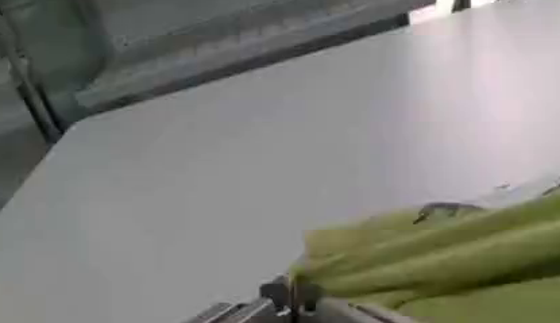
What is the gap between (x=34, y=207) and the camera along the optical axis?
46.0cm

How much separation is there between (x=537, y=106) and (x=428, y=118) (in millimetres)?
85

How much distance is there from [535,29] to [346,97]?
0.231m

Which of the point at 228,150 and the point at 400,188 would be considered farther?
the point at 228,150

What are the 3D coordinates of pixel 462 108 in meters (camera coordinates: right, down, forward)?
(0.161, -0.046, 0.401)

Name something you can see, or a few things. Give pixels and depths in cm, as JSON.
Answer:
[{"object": "shirt", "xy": [533, 279], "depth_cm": 23.1}]

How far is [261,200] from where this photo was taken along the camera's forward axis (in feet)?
1.174

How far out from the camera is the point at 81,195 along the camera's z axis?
45.6cm

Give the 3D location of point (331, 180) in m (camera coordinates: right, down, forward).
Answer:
(0.040, 0.015, 0.357)

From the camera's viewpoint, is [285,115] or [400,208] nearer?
[400,208]

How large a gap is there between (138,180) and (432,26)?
17.40 inches

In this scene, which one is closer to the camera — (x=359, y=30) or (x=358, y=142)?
(x=358, y=142)

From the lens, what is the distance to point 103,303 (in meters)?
0.298

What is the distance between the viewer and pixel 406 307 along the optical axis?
23.3cm

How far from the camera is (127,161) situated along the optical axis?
19.59 inches

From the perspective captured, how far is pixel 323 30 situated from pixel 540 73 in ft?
2.330

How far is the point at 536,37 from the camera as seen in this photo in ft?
1.626

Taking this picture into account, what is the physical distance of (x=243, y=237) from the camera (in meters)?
0.323
